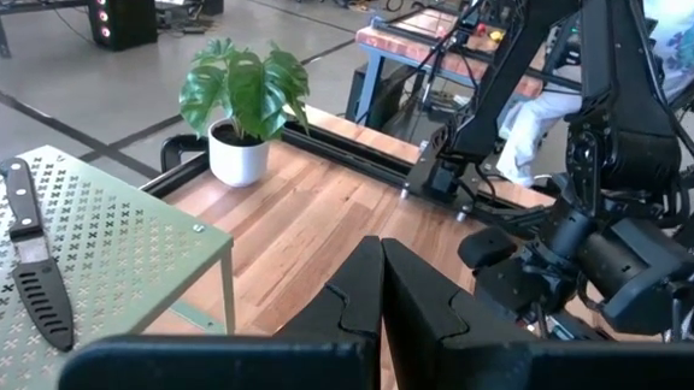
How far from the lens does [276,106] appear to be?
501 millimetres

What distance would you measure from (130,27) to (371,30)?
2557 mm

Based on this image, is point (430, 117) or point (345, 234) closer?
point (345, 234)

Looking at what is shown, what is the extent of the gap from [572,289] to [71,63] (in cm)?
356.9

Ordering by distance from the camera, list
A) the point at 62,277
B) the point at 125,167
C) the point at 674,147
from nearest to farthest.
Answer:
the point at 62,277
the point at 674,147
the point at 125,167

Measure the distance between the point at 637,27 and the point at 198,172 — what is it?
59.6 cm

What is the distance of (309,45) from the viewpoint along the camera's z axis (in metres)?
4.04

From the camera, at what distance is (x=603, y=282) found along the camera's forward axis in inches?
12.07

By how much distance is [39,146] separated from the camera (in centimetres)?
203.5

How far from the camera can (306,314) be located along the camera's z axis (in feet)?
0.21

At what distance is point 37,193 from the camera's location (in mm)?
332

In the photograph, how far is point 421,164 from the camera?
29.77 inches

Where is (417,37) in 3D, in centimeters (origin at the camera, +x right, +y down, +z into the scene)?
(30.7, -68.6, 169.5)

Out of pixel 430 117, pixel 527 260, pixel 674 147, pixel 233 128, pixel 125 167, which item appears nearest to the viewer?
pixel 674 147

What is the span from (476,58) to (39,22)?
3803mm

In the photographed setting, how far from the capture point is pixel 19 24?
126.73 inches

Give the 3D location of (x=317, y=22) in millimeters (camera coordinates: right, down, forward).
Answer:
(-367, -2142, 4799)

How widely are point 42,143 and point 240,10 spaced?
3260 millimetres

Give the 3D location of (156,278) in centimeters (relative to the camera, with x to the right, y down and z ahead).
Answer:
(-14.2, 6.2, 28.7)

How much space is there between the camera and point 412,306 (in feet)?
0.23

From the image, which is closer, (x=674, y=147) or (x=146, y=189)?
(x=674, y=147)

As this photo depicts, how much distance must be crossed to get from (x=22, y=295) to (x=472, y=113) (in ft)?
1.84

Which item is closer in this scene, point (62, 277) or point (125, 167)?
point (62, 277)
